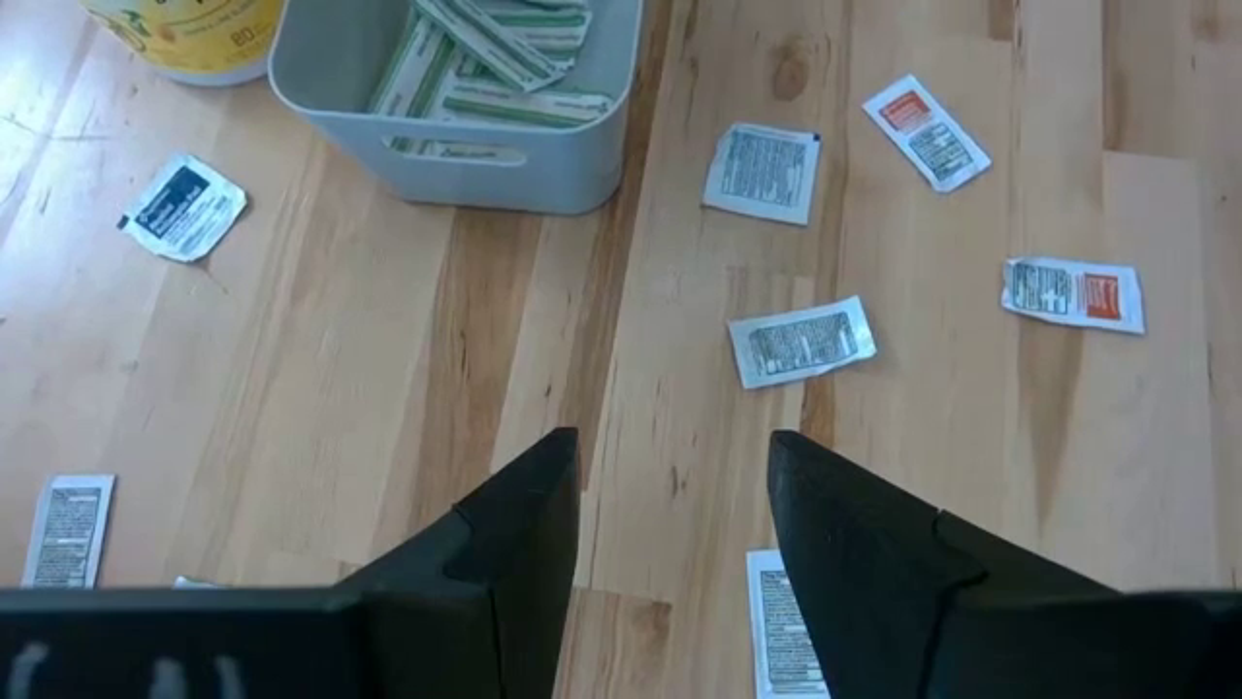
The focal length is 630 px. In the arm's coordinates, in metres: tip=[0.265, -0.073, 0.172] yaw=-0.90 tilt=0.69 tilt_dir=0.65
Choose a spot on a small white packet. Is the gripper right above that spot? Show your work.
Small white packet: at (907, 113)
Where the gripper would land: (647, 529)
Gap right in the image ≈ 0.132 m
Gap up in the image ≈ 0.197 m
Image right, in the arm's axes = (cos(yaw), sin(yaw)) = (cos(-0.90), sin(-0.90)) = (0.622, -0.783)
Image up, in the arm's axes = (-sin(yaw), cos(yaw)) = (0.783, 0.622)
Move = gap right × image right + gap up × image up = 0.132 × (0.622, -0.783) + 0.197 × (0.783, 0.622) = (0.236, 0.019) m
Goal = tip + move = (0.265, -0.073) + (0.236, 0.019) = (0.501, -0.054) m
Length of the move = √(0.236² + 0.019²) = 0.237 m
Lined up (within 0.02 m)? 0.237 ≥ 0.02, so no
